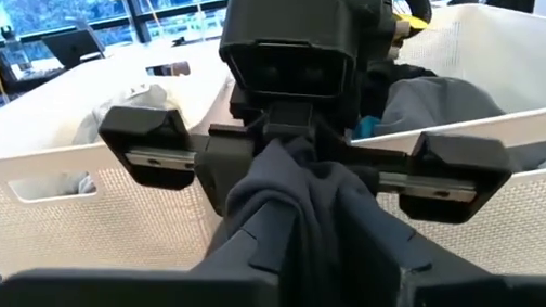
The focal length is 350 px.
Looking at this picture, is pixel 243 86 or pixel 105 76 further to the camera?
pixel 105 76

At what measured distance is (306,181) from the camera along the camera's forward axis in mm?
106

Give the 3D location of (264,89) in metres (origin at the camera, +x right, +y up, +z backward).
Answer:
(-0.004, 0.029, -0.161)

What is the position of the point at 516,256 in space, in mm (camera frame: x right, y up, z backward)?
(201, -85, -289)

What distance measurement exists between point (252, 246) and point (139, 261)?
0.346 meters

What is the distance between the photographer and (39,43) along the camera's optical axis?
7.521ft

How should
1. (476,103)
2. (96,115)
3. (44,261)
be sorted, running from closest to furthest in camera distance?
(476,103) < (44,261) < (96,115)

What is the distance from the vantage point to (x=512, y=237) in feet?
0.908

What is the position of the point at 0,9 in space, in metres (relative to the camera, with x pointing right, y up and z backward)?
(-2.552, 1.350, -3.214)

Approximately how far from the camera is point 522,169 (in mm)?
252

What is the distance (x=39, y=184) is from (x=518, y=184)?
41.1cm

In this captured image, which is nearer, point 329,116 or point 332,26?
point 332,26

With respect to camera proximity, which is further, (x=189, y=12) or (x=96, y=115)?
(x=189, y=12)

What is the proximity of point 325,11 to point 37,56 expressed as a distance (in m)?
2.792

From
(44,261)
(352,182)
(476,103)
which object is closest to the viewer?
(352,182)

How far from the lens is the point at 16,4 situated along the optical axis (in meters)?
3.204

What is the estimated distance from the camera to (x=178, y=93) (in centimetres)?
51.3

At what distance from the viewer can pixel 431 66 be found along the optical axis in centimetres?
54.8

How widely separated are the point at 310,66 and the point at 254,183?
0.062 m

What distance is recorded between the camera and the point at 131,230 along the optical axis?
344 millimetres

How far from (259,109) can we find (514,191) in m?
0.203

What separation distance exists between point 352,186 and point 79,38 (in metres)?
2.420

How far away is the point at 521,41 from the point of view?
0.460 metres
